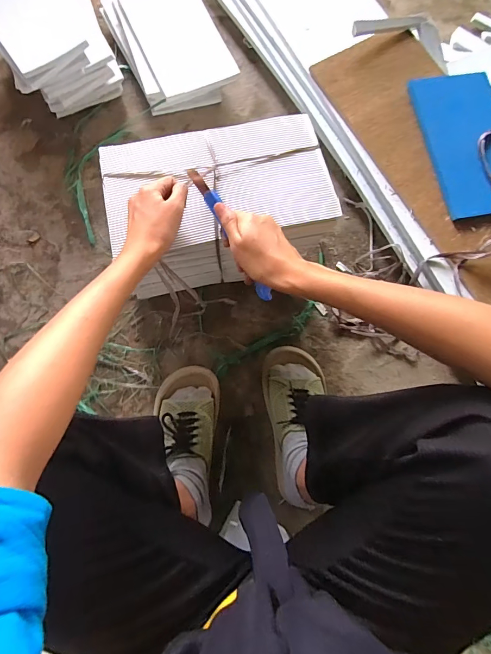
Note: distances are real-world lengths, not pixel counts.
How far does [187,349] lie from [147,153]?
333 millimetres

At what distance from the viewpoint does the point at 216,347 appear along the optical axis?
651 millimetres

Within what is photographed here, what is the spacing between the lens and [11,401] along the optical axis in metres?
0.214

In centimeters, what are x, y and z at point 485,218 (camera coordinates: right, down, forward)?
(39.6, -18.5, 62.1)

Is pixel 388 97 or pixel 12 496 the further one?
pixel 388 97

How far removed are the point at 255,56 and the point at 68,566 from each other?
0.895 m

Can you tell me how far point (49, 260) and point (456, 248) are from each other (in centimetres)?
72.9

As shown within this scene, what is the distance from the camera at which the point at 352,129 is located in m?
0.661

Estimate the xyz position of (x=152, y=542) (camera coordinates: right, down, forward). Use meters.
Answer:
(-0.091, 0.201, 0.371)

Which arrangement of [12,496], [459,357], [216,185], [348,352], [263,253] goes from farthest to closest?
[348,352]
[216,185]
[263,253]
[459,357]
[12,496]

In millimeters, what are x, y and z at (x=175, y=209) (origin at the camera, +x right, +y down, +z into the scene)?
(-72, -120, 354)

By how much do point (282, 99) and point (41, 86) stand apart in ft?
1.511

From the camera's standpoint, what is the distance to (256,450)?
2.117 feet

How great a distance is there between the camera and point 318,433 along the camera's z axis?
0.509 meters

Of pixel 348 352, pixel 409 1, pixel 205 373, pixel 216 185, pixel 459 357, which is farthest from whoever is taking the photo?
pixel 409 1

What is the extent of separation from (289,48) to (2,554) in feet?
2.825

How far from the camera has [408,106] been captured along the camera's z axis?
0.653m

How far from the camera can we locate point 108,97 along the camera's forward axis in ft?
2.271

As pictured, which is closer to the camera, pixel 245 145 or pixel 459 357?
pixel 459 357

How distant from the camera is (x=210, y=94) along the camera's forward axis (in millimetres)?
703

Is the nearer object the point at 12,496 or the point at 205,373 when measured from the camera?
the point at 12,496

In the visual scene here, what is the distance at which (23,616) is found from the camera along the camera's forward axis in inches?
6.75

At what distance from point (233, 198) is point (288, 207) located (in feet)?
0.239
